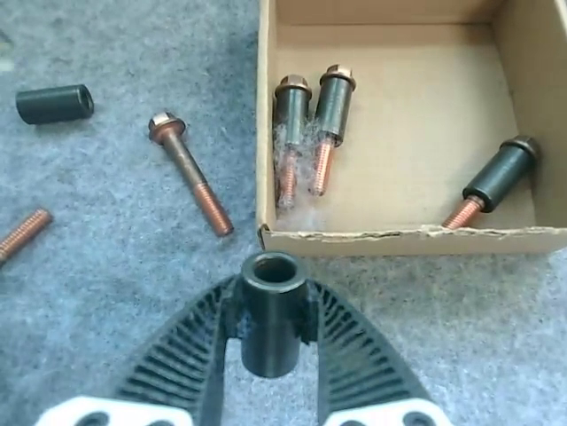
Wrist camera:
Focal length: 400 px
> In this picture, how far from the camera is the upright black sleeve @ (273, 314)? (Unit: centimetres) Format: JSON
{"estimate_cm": 11.2}
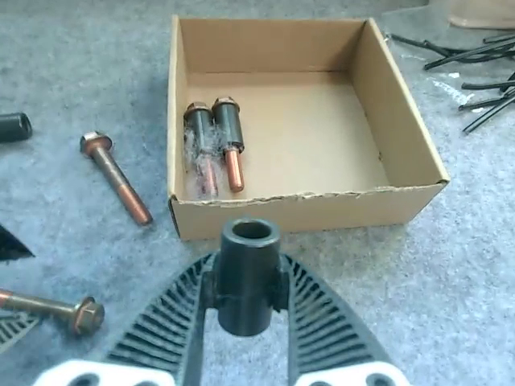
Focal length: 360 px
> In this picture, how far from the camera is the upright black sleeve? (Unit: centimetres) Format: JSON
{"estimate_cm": 10.9}
